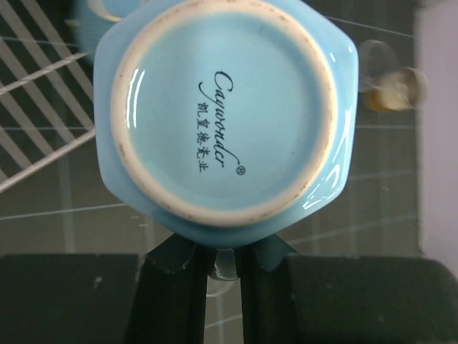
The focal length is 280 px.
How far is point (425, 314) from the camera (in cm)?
3.1
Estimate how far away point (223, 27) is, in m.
0.066
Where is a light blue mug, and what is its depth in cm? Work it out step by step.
Location: (225, 98)
Opposite edges: (95, 123), (353, 123)
Span in the image = 353 - 95 = 258 px
Real span ~ 6.8 cm
Depth = focal length * real span / span in the image = 280 * 6.8 / 258 = 7.4 cm
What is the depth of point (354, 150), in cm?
62.1
